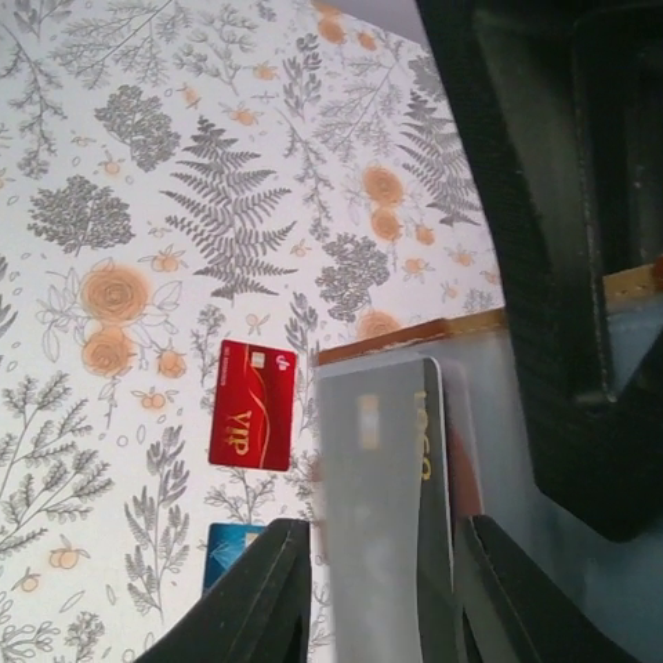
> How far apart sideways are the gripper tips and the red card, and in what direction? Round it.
9 centimeters to the left
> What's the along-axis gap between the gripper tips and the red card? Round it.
29 centimeters
